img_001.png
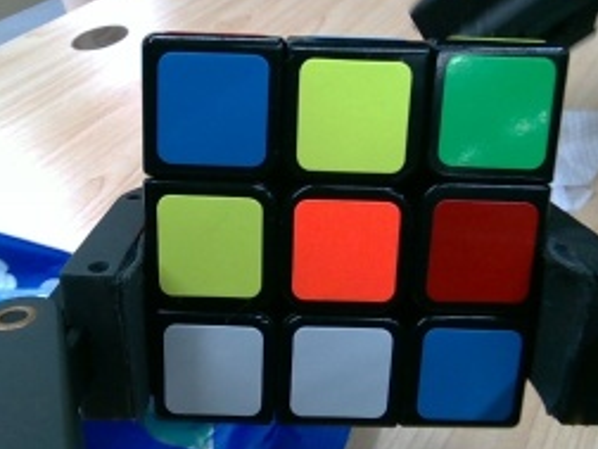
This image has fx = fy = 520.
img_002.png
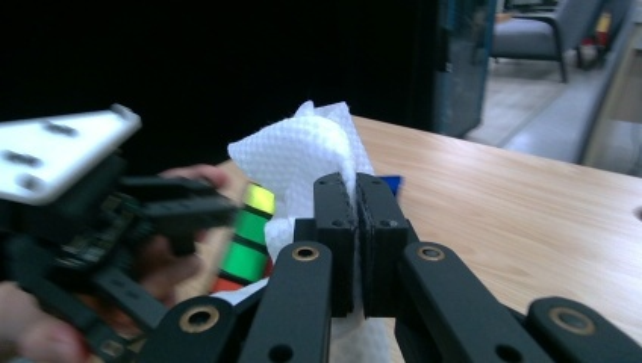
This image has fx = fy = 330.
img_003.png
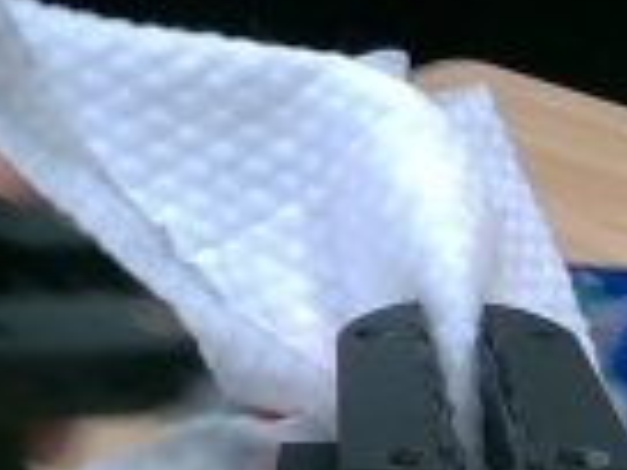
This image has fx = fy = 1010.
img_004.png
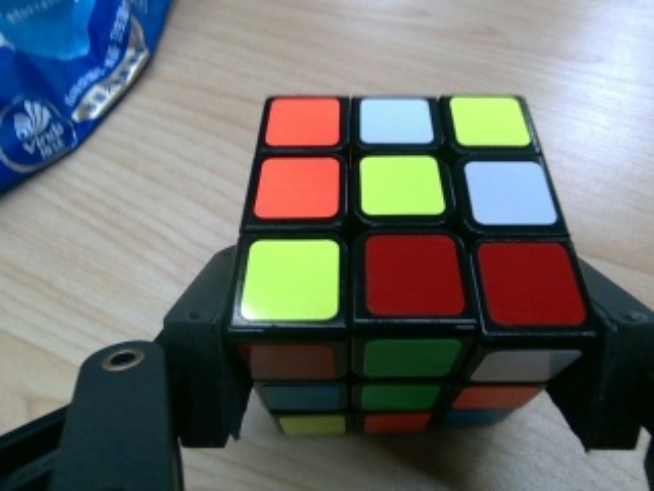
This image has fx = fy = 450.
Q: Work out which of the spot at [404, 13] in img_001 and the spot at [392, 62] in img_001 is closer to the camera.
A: spot at [392, 62] in img_001
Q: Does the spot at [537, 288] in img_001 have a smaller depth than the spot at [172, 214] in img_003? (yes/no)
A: yes
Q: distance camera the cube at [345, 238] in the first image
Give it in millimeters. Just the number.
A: 81
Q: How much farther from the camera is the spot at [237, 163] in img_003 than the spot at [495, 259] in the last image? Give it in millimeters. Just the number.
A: 74
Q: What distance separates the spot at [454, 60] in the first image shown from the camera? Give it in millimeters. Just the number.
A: 76
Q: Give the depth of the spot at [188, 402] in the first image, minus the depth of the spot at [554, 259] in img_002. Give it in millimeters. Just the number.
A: -229
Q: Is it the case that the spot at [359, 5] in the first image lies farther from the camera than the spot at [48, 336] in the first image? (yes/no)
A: yes
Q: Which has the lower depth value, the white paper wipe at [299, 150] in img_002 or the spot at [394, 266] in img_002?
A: spot at [394, 266] in img_002
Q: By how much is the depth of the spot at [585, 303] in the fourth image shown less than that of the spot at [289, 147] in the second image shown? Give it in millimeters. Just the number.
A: 63
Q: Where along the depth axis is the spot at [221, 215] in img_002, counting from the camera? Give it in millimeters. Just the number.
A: 203
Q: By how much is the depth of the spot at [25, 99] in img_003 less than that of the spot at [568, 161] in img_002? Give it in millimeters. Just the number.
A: 1463
